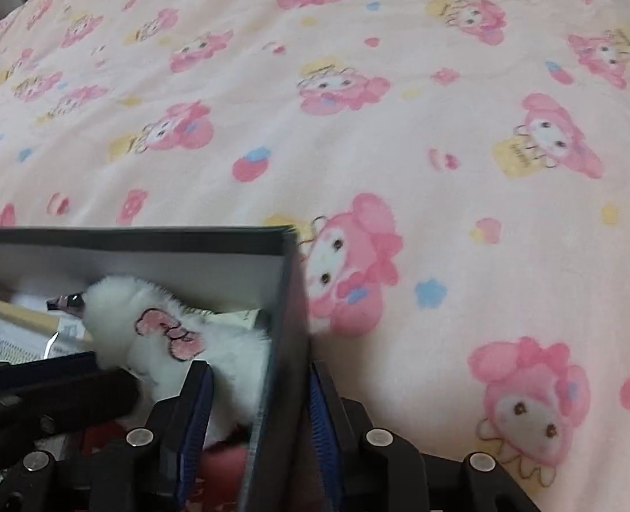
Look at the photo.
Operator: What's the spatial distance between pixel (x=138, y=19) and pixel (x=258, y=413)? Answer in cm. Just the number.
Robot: 60.1
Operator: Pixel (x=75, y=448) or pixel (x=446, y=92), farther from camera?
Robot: pixel (x=446, y=92)
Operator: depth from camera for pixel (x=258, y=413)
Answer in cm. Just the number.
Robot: 8.3
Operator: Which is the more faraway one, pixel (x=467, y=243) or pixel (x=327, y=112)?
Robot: pixel (x=327, y=112)
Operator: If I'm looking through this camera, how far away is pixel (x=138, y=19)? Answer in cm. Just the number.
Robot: 42.0
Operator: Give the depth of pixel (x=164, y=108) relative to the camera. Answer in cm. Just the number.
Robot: 29.2
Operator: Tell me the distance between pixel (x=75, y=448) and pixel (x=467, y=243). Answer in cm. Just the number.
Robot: 24.3
